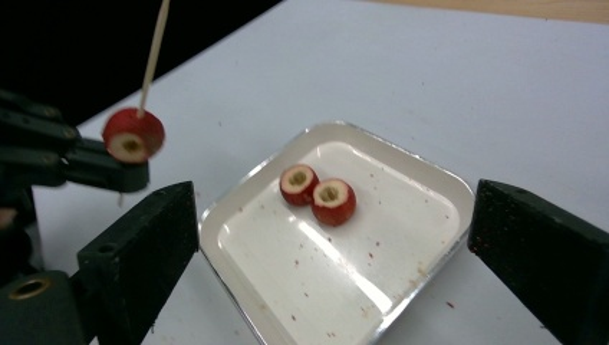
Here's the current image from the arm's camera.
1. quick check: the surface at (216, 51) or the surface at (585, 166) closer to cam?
the surface at (585, 166)
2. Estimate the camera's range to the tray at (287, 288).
about 195 mm
